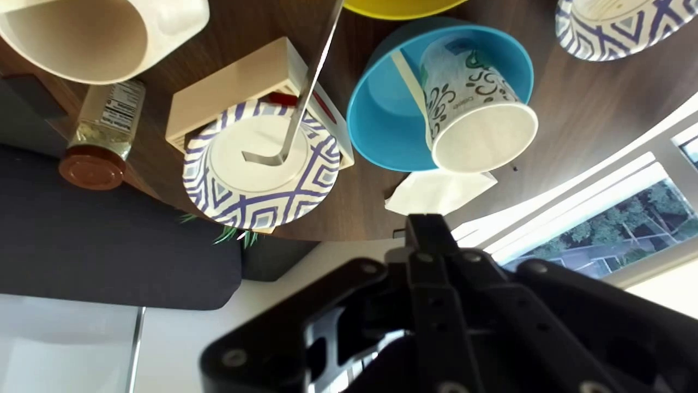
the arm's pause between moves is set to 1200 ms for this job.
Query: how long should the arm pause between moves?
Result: 1200 ms
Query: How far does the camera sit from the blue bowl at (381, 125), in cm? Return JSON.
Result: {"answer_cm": 44.0}
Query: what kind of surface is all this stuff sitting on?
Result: it's on a dark brown wood-look tabletop.
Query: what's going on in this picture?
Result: a black gripper is near a table with some bowls, patterned paper dishes, a paper cup, a jar and a light wooden box on it.
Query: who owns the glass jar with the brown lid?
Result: can't tell from the photo
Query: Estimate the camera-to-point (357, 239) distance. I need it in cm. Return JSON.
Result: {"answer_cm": 70.7}
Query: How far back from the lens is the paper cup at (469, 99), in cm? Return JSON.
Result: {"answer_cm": 31.6}
